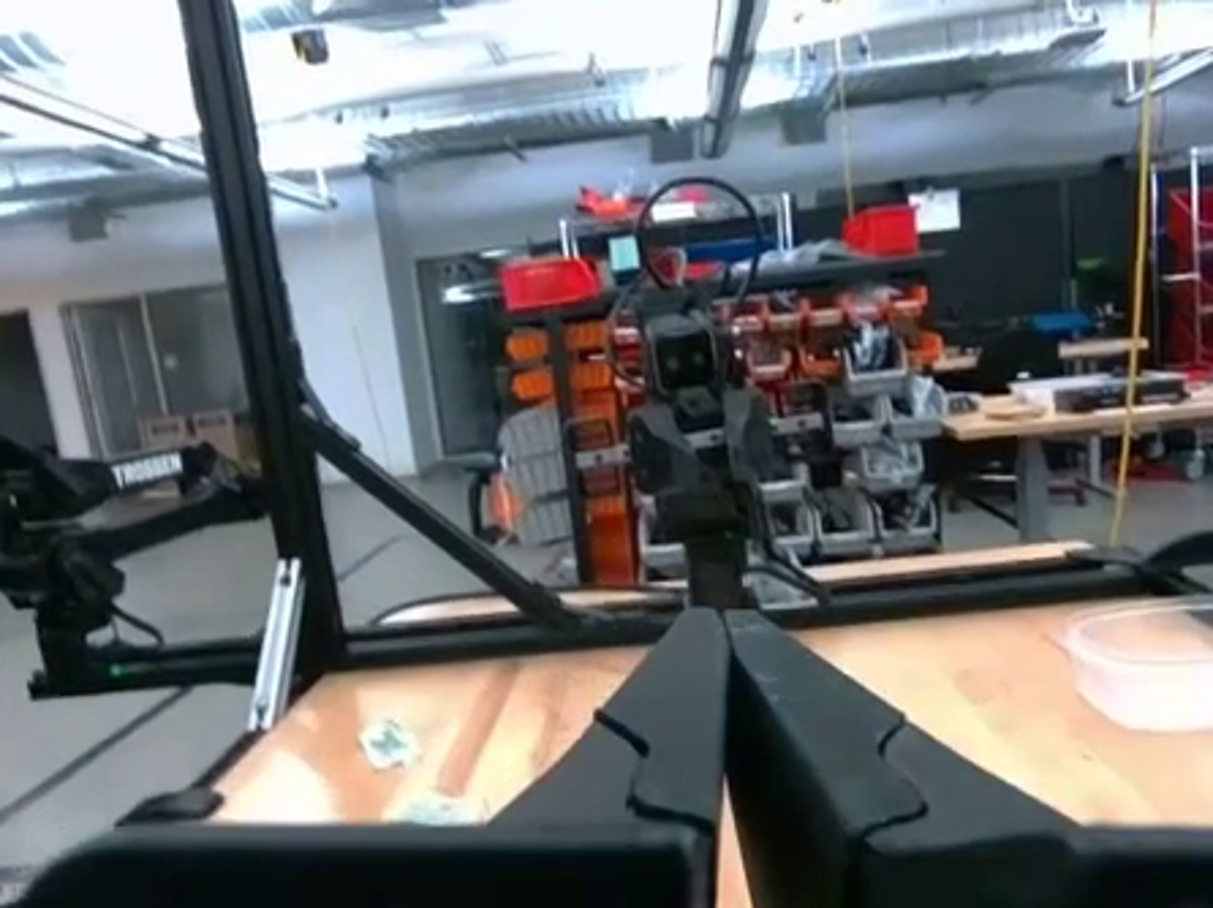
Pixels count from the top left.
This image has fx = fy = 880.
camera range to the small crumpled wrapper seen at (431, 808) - 523mm
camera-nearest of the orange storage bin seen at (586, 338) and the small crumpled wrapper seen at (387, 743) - the small crumpled wrapper
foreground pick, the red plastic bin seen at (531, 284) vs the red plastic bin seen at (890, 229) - the red plastic bin seen at (890, 229)
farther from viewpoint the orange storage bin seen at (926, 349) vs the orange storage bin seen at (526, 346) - the orange storage bin seen at (526, 346)
